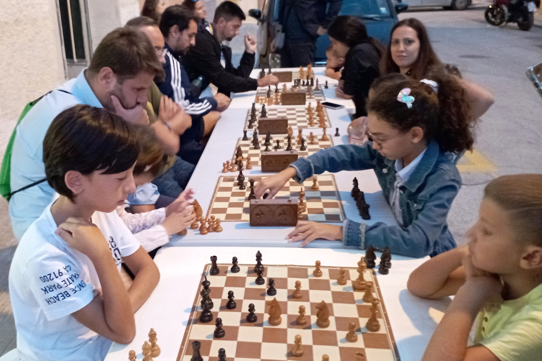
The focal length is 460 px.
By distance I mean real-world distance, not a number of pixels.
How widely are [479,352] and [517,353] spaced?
0.09m

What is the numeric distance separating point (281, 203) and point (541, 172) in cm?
376

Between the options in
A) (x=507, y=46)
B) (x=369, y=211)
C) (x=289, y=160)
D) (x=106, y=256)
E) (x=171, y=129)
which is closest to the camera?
(x=106, y=256)

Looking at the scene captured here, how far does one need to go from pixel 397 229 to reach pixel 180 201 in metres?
1.00

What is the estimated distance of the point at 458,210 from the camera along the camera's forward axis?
4137 millimetres

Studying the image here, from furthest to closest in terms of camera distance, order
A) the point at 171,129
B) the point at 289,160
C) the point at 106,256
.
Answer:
the point at 171,129 → the point at 289,160 → the point at 106,256

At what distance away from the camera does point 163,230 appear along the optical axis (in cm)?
197

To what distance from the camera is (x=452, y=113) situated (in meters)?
2.06

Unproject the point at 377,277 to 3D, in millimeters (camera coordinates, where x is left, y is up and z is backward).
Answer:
(-406, -369, -1739)

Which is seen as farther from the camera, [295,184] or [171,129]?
[171,129]

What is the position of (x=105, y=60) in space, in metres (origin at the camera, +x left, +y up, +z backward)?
(0.80, 0.59, -2.22)

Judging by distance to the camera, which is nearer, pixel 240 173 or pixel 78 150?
pixel 78 150

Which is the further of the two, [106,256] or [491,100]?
[491,100]

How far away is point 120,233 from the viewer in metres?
1.76

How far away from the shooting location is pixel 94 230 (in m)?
1.42

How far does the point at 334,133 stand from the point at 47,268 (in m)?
2.30

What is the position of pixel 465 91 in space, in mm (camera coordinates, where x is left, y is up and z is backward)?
(-924, 424, -2176)

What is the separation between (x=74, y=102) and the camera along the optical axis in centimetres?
223

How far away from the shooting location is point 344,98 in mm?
4219

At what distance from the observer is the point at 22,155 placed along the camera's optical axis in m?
2.19

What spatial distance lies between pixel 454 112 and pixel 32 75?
4.73 m

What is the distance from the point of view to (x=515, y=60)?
9578 millimetres

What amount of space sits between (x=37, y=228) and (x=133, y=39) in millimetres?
1165
